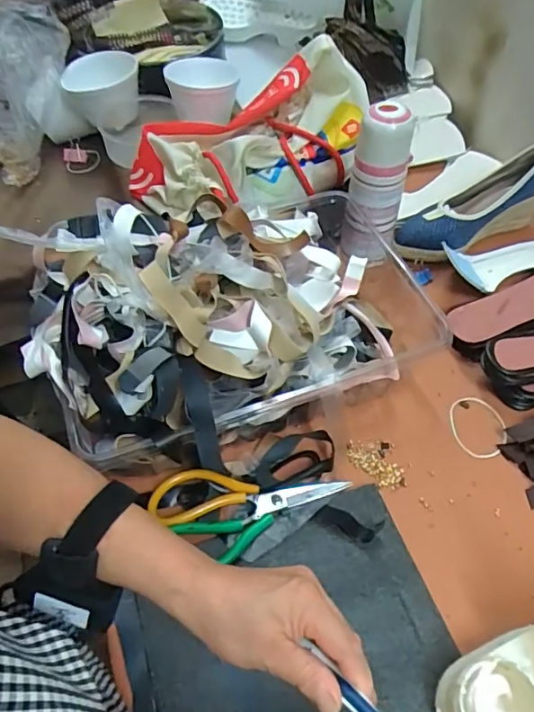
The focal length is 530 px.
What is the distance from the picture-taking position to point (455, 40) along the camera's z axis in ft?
2.703

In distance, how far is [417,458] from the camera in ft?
1.817

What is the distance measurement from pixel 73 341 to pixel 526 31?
69.3cm

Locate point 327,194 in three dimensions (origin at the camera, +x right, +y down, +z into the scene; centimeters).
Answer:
(7.4, -19.7, 64.4)

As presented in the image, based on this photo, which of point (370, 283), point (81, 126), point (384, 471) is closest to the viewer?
point (384, 471)

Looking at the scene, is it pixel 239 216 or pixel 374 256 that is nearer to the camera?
pixel 239 216

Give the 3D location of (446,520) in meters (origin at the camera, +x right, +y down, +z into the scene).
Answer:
(0.176, 0.161, 0.519)

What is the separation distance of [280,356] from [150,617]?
0.835 ft

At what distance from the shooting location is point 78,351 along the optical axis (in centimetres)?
45.4

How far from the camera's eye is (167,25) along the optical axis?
3.362 ft

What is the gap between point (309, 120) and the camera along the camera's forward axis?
2.417ft

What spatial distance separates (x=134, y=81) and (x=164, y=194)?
26.4 cm

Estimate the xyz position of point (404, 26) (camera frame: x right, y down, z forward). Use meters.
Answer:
(0.230, -0.553, 0.887)

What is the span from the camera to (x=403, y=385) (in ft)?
1.966

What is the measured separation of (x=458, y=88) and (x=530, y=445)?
1.994 feet

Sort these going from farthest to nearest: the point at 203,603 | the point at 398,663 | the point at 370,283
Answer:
the point at 370,283 > the point at 398,663 > the point at 203,603

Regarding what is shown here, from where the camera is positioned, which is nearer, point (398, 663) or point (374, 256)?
point (398, 663)

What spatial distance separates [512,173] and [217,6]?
687 mm

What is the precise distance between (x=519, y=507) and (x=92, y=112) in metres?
0.861

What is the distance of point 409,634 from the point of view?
0.451 meters

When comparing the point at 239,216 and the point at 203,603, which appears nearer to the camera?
the point at 203,603

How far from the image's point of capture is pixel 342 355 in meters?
0.551

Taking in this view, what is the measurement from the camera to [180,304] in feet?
1.463
